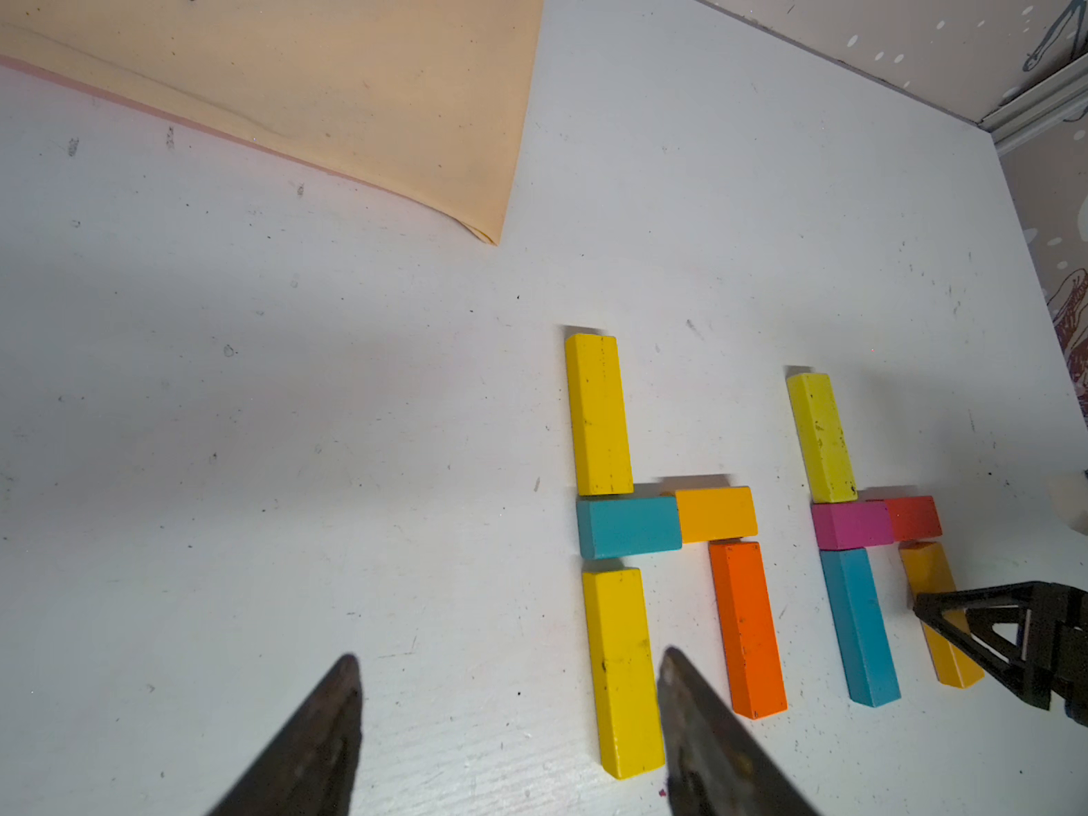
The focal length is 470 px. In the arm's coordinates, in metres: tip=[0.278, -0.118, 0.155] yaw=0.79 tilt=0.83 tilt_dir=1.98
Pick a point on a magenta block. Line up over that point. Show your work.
Magenta block: pixel (848, 526)
Where the gripper would land: (393, 606)
Error right in the image ≈ 0.305 m
Error up in the image ≈ 0.040 m
Image right, in the arm's axes = (cos(yaw), sin(yaw)) = (cos(0.79), sin(0.79)) = (0.704, 0.710)
Image up, in the arm's axes = (-sin(yaw), cos(yaw)) = (-0.710, 0.704)
Move = error right * image right + error up * image up = 0.305 * (0.704, 0.710) + 0.040 * (-0.710, 0.704) = (0.186, 0.245) m
New position = tip + move = (0.278, -0.118) + (0.186, 0.245) = (0.464, 0.127) m
Length of the move = sqrt(0.186^2 + 0.245^2) = 0.308 m
Lined up before moving (within 0.02 m)? 0.308 >= 0.02, so no
